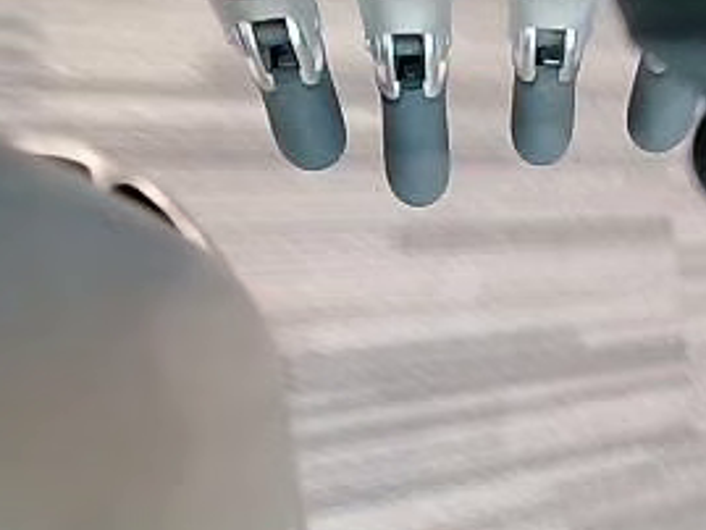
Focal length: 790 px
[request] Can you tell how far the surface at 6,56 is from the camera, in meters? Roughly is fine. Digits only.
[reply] 0.54
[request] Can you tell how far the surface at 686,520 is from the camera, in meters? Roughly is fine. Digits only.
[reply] 0.71
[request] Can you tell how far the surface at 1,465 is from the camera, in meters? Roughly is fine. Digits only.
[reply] 0.11
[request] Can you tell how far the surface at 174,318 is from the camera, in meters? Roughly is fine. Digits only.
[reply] 0.18
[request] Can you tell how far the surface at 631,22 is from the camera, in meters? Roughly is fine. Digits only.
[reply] 0.06
